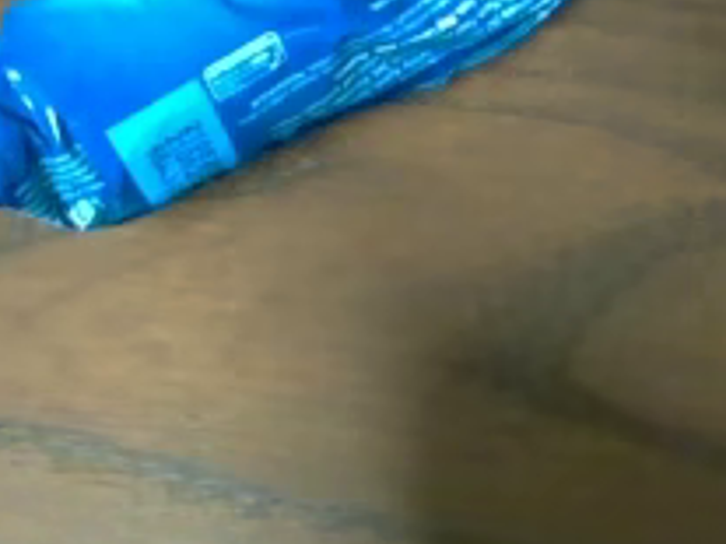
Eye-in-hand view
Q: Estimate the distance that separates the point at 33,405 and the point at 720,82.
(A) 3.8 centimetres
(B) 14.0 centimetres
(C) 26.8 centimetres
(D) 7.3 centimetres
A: B
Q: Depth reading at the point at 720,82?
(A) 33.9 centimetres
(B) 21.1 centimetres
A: B
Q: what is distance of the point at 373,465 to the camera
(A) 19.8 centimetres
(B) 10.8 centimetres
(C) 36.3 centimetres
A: A
